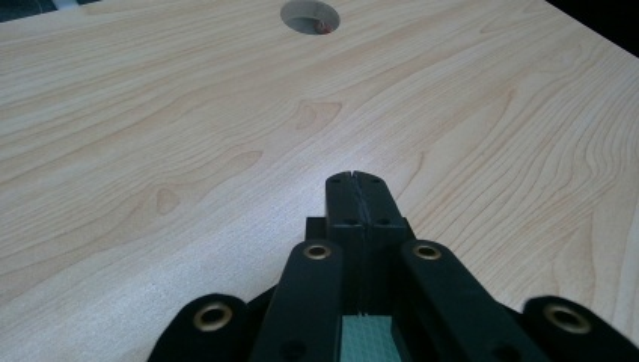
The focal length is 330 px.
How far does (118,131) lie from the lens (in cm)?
18.7

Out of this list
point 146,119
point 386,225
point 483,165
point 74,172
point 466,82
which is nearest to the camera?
point 386,225

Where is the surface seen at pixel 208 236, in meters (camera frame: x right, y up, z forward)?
(-0.056, -0.027, 0.164)

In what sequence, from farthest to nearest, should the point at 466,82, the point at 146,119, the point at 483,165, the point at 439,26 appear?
the point at 439,26
the point at 466,82
the point at 483,165
the point at 146,119

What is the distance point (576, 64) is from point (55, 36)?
16.43 inches

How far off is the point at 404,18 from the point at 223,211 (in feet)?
0.778

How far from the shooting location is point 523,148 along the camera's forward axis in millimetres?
228

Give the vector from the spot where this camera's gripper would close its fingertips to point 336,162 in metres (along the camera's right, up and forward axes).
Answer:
(0.001, 0.019, 0.085)

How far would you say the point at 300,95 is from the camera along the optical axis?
8.78 inches

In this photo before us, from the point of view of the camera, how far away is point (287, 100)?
21.9cm

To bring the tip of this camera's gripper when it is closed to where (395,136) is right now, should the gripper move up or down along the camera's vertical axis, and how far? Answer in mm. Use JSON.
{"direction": "up", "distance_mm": 37}

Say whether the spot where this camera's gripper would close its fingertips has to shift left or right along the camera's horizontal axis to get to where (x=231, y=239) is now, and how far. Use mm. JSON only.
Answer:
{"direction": "left", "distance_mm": 54}

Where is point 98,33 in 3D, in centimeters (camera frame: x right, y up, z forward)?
(-15.3, 10.2, 22.5)

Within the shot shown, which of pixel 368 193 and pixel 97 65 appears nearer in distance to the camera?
pixel 368 193

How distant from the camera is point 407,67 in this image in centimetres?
25.6

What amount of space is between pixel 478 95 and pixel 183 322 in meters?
0.259

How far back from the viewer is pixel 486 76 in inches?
10.43

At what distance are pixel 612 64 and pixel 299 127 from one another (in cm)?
31.0

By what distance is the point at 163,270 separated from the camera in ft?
0.499

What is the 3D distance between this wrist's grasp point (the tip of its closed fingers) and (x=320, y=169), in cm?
8.3

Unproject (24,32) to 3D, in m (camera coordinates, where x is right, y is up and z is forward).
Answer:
(-0.195, 0.098, 0.215)

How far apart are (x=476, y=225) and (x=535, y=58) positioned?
0.196 metres

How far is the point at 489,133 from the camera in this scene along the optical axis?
0.756 ft

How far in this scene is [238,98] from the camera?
0.214 m

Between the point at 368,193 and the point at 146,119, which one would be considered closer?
the point at 368,193

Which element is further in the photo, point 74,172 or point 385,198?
point 74,172

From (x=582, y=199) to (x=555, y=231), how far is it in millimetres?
38
